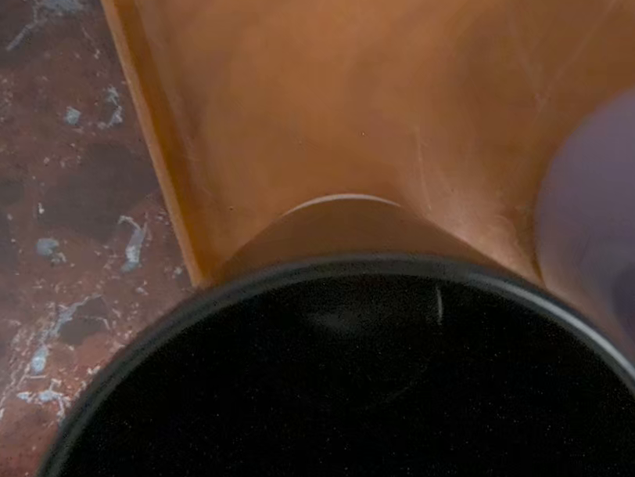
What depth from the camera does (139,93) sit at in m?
0.143

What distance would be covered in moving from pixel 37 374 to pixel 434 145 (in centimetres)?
14.2

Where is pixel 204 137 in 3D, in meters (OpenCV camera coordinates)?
(-0.032, -0.027, 0.157)

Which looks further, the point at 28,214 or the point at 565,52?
the point at 28,214

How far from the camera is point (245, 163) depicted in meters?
0.158

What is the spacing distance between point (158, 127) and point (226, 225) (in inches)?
1.27

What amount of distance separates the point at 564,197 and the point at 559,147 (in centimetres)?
2.1

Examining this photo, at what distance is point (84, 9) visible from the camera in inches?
6.09

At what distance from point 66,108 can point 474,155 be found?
0.120 metres

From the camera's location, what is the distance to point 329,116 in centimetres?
15.5

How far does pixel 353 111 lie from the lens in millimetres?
154

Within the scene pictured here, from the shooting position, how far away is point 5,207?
0.168 meters

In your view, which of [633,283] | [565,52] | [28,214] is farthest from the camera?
[28,214]

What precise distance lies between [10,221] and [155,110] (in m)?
0.058

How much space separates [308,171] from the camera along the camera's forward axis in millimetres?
159

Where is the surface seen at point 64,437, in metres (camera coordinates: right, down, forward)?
(-0.026, 0.020, 0.060)

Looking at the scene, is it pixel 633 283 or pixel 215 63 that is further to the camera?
pixel 215 63

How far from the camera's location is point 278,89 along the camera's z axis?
0.504 feet

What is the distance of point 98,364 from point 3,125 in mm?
73

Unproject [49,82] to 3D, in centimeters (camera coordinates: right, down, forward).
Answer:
(-7.5, -4.2, 15.9)

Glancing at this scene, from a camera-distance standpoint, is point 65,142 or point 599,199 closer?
point 599,199

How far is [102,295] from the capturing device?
6.82 inches

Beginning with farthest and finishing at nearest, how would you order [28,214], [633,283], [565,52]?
[28,214], [565,52], [633,283]
